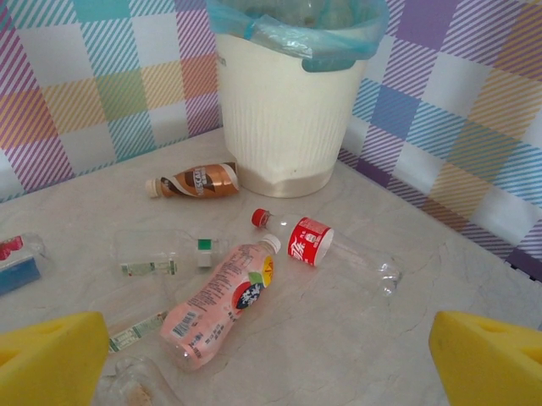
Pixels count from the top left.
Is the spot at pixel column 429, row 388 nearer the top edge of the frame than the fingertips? No.
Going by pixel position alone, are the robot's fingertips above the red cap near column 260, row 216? No.
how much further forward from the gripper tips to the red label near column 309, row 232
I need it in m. 0.351 metres.
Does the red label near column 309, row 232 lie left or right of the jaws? Right.
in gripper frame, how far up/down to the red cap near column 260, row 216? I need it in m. 0.183 metres down.
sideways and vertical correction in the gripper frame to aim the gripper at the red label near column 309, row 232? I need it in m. 0.063 metres to the right, 0.178 metres down.
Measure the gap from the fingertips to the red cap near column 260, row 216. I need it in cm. 45.0 centimetres.
